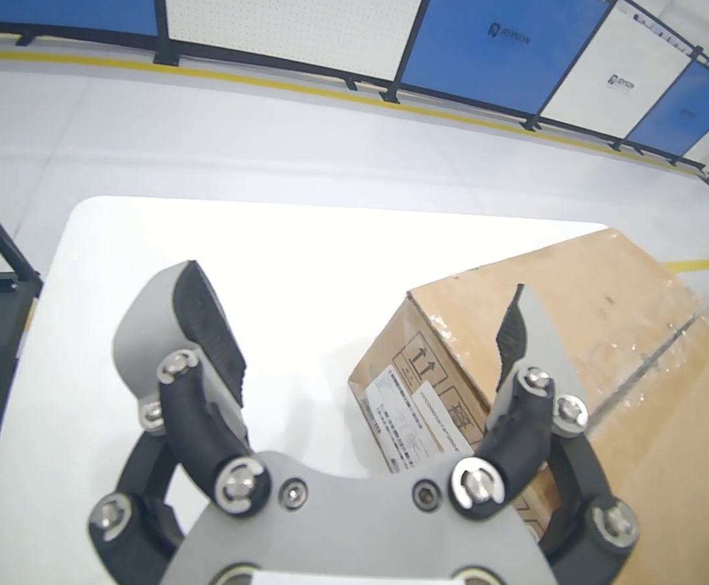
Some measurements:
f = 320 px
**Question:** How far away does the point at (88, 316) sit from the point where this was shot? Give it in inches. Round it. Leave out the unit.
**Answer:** 12

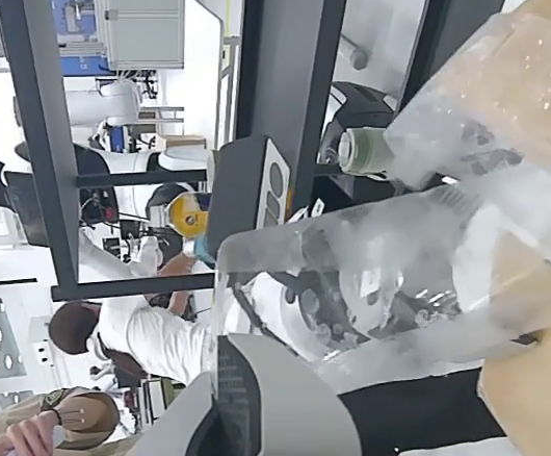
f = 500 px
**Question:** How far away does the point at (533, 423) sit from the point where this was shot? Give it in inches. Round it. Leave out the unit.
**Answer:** 9

